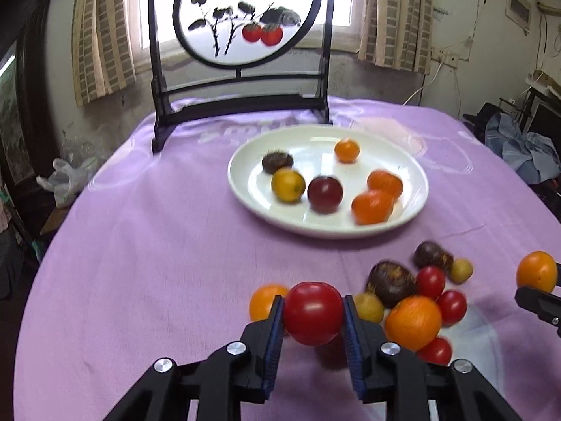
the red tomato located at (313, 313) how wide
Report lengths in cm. 3 centimetres
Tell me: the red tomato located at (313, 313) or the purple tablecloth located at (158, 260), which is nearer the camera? The red tomato
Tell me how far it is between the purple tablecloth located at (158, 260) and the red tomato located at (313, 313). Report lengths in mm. 194 millimetres
